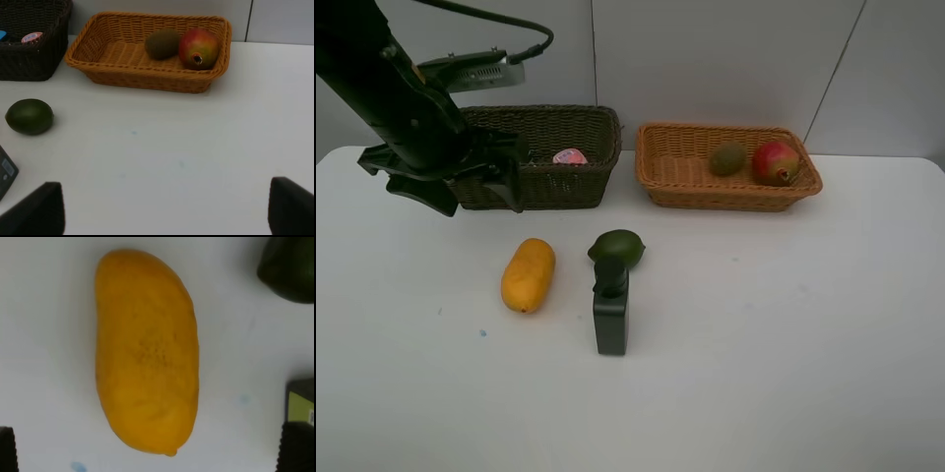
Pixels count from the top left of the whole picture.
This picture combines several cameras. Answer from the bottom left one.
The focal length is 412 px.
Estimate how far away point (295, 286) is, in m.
0.237
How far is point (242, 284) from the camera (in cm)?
28.0
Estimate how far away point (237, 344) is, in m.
0.285
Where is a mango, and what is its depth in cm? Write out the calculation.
Location: (146, 351)
Endpoints: (146, 252), (147, 451)
Apparent span = sqrt((147 - 146)^2 + (451 - 252)^2) = 199 px
Physical span ≈ 11.5 cm
Depth = focal length * physical span / apparent span = 412 * 11.5 / 199 = 23.8 cm
